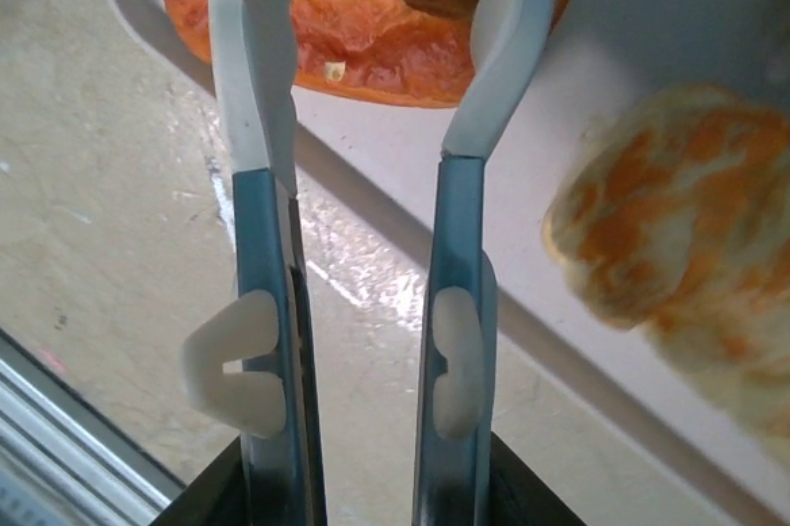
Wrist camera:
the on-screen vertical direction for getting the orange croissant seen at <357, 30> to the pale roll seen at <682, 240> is down
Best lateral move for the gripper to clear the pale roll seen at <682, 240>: left.
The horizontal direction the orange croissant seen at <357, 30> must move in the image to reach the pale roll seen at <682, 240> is right.
